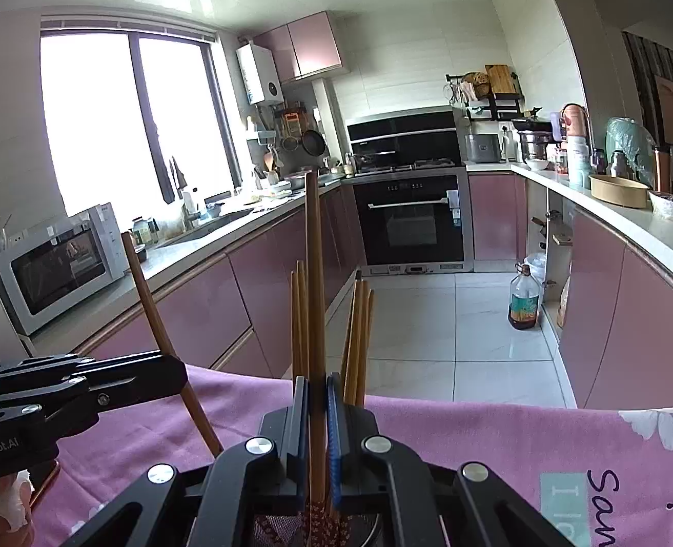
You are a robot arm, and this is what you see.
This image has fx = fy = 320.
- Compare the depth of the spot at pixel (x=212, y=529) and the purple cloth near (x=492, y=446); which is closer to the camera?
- the spot at pixel (x=212, y=529)
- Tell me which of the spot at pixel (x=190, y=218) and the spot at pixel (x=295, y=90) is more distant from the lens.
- the spot at pixel (x=295, y=90)
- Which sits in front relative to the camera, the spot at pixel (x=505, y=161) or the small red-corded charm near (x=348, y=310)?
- no small red-corded charm in view
